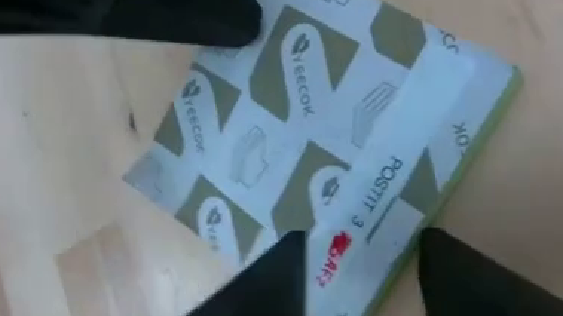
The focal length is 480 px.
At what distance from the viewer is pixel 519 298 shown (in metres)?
0.069

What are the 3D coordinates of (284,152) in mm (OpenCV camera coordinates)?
(1, -1, 121)

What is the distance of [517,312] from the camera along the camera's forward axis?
6.6 cm

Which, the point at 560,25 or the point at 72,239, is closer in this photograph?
the point at 560,25

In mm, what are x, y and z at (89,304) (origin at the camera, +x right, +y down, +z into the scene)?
(-65, 50, 167)

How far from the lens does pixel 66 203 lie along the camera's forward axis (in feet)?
0.573

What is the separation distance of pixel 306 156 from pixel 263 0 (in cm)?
4.3

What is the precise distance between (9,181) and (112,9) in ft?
0.405

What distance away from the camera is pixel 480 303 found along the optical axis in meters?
0.078

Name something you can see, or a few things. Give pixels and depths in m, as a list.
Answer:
- packet (317, 150): 0.116 m

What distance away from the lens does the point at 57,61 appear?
0.178 m

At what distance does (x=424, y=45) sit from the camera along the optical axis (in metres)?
0.104

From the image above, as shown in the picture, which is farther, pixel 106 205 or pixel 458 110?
pixel 106 205

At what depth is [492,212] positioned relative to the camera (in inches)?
3.84

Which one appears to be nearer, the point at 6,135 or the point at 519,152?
the point at 519,152

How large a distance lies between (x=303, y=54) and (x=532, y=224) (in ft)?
0.213

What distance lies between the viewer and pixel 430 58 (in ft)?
0.337

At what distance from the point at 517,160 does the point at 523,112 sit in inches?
0.40
